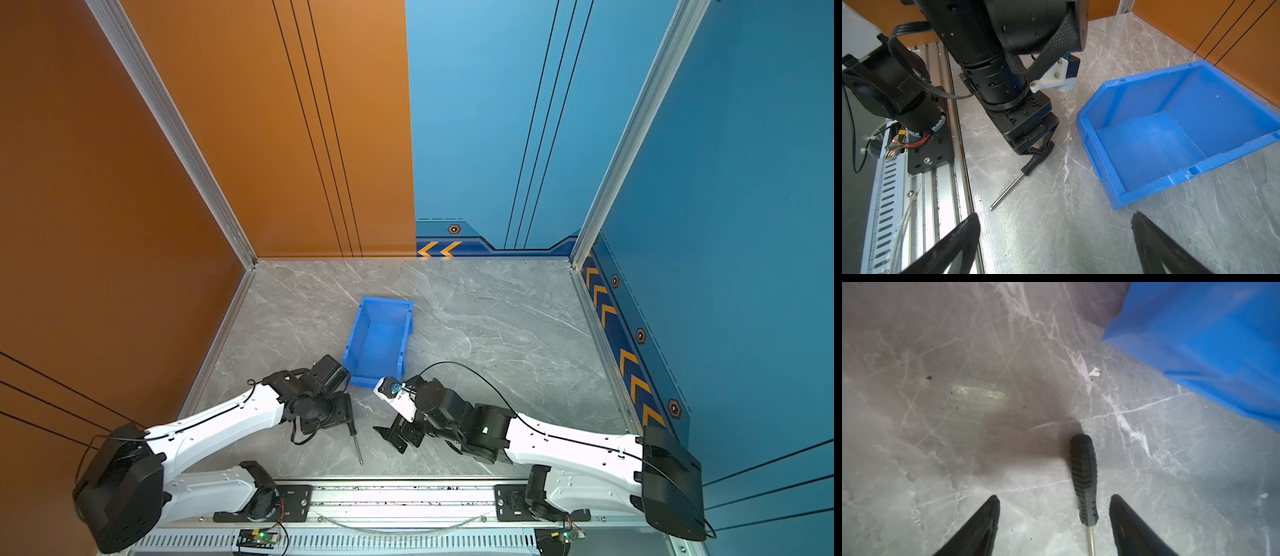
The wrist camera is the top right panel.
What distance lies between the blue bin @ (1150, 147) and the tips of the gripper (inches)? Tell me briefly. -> The distance from the fingertips to the blue bin @ (1150, 147) is 11.1 inches.
